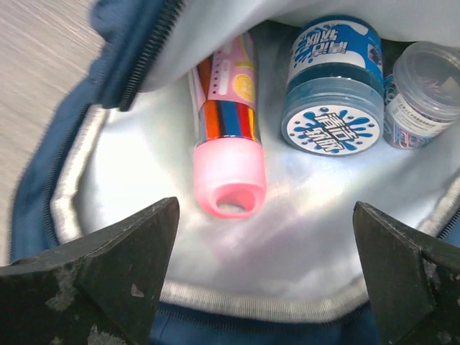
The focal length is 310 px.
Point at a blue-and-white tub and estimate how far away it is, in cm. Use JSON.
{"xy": [334, 86], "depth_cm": 17.9}
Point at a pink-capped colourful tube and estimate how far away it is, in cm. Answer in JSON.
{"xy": [227, 154], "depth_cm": 16.7}
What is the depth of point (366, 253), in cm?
13.0
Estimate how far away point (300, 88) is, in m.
0.189
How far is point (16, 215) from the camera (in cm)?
19.3
